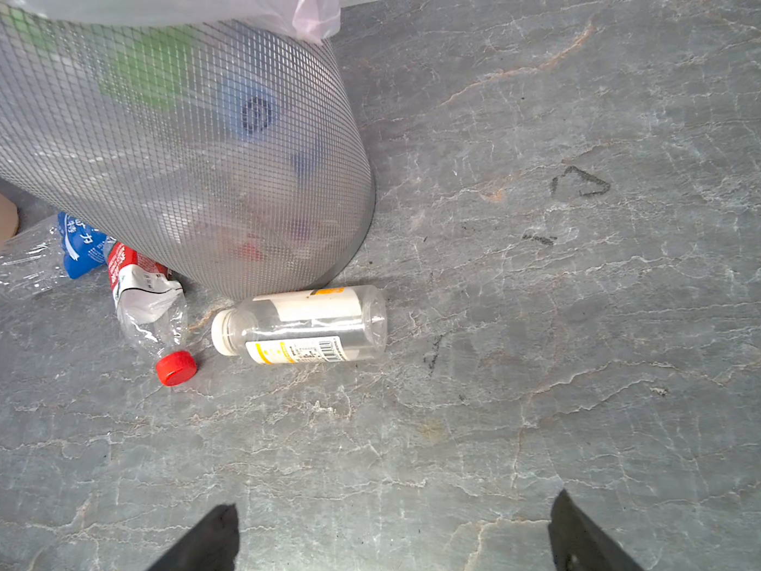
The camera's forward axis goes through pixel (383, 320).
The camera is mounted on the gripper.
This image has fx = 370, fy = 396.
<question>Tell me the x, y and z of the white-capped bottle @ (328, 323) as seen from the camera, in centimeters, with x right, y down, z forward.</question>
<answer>[-5.1, 0.6, 28.8]</answer>
